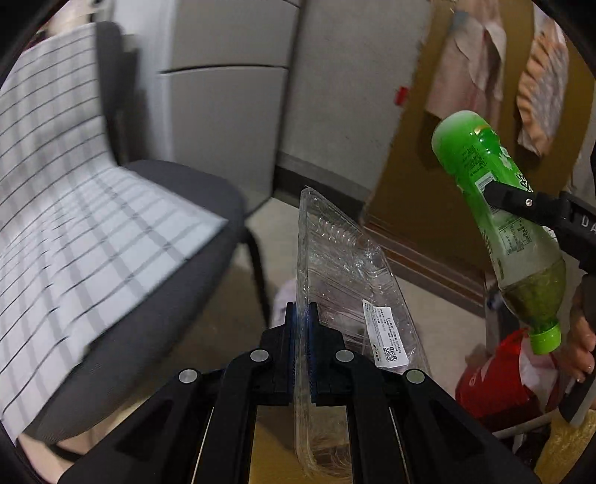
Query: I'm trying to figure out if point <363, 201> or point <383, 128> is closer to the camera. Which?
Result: Point <383, 128>.
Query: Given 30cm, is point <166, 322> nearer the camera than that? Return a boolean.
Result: True
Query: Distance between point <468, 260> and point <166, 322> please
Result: Around 108.8cm.
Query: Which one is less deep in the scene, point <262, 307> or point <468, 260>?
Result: Point <262, 307>.
